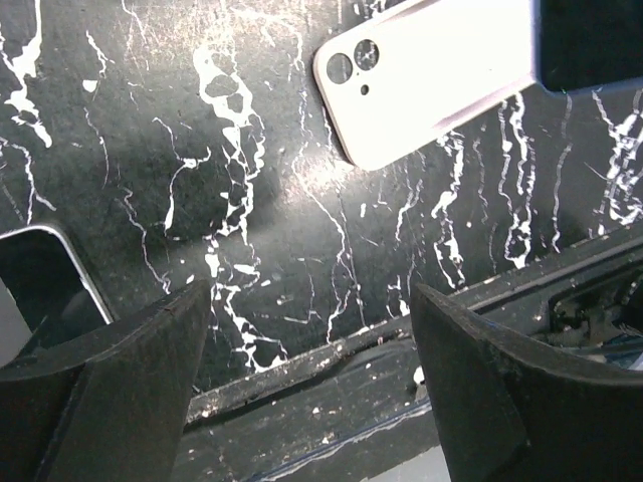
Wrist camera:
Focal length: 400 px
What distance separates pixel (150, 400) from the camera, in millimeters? 92
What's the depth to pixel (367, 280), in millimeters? 274
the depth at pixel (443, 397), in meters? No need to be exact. 0.11
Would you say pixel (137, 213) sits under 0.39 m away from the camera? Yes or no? yes
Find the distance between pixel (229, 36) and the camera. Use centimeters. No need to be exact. 20
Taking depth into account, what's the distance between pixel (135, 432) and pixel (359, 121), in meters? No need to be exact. 0.19
